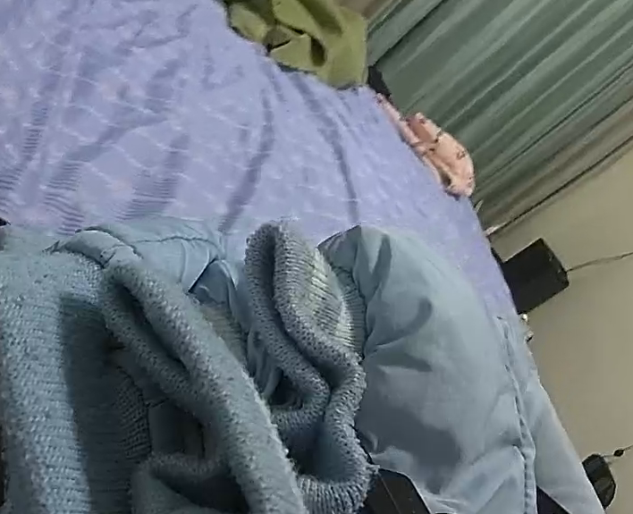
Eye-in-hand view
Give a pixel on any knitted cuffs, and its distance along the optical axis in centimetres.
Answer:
(118,385), 8 cm
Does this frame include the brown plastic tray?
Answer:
No
